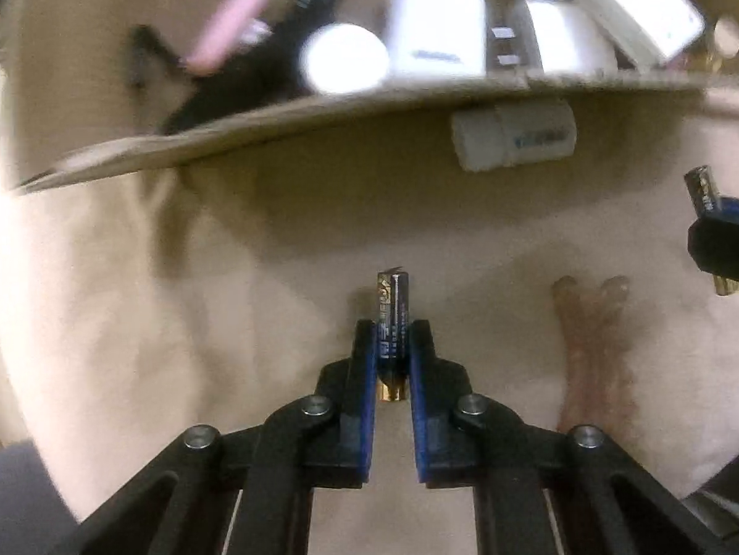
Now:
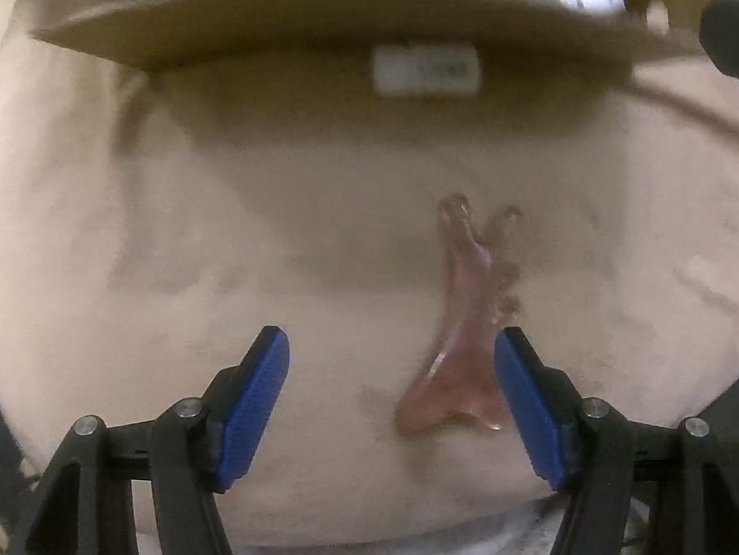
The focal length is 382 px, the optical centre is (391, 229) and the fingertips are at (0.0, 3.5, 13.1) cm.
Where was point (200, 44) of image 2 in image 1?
[241, 142]
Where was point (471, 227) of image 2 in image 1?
[582, 308]
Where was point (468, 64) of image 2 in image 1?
[566, 128]
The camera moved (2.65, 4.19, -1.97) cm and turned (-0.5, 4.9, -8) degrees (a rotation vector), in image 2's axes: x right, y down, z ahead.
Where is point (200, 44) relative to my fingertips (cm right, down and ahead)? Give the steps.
Match in image 1: (241, 142)
Lens distortion: too large to triangulate
Depth by eye ~ 13.8 cm
Right of the camera ~ -8.4 cm
Down from the camera ~ -8.1 cm
Offset = (right, down, depth) - fingertips = (-8.4, -8.1, 13.8) - (0.0, 3.5, 13.1) = (-8.4, -11.6, 0.7) cm
Would the fingertips close on that exact spot? no
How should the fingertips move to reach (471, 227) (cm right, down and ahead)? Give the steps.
Match in image 1: (582, 308)
Lens distortion: too large to triangulate
Depth by eye ~ 16.8 cm
Right of the camera = (x - centre x) * depth / focal length = (471 - 391) * 16.8 / 382 = 3.5 cm
Down from the camera = (y - centre y) * depth / focal length = (227 - 229) * 16.8 / 382 = -0.1 cm
Offset = (right, down, depth) - fingertips = (3.5, -0.1, 16.8) - (0.0, 3.5, 13.1) = (3.5, -3.6, 3.7) cm
Would the fingertips close on that exact spot? no
